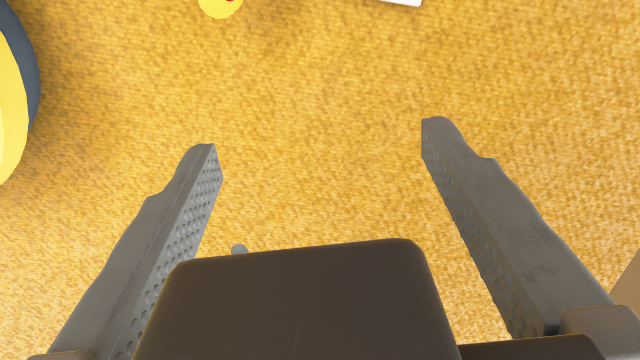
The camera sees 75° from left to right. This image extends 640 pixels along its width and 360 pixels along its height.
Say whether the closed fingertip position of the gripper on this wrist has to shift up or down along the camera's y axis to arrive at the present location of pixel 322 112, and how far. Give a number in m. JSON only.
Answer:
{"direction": "up", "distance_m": 0.034}

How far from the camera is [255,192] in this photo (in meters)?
0.32

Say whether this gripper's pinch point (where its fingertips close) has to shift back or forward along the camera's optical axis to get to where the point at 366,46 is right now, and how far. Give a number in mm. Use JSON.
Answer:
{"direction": "forward", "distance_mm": 96}

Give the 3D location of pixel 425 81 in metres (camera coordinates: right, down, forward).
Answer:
(0.070, -0.065, 0.276)

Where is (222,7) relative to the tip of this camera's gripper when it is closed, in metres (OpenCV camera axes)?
(-0.047, -0.072, 0.037)

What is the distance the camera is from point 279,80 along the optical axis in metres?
0.27

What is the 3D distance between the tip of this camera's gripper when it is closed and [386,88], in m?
0.13

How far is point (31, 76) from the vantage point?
0.859 ft

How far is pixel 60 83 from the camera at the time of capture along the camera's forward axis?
0.896 feet

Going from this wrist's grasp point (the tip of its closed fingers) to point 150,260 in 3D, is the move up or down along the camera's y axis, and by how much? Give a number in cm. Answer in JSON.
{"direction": "down", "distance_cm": 3.2}

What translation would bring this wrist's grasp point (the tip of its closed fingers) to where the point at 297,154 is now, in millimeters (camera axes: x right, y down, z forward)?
(-16, -6, 133)

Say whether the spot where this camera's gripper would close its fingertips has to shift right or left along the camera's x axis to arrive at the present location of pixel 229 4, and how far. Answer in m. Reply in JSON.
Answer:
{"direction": "left", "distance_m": 0.044}

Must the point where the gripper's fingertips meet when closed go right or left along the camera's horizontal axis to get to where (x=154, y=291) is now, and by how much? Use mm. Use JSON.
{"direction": "left", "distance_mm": 39}

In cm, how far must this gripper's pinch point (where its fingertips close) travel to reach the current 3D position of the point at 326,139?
12.9

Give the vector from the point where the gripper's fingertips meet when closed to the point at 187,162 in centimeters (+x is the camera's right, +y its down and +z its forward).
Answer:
(-4.7, 0.6, -1.7)

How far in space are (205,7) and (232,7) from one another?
0.01 metres

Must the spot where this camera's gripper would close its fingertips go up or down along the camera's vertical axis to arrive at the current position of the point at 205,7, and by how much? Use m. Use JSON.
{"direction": "up", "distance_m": 0.072}

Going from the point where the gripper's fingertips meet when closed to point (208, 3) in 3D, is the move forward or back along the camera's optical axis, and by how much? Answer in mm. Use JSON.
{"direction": "forward", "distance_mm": 36}
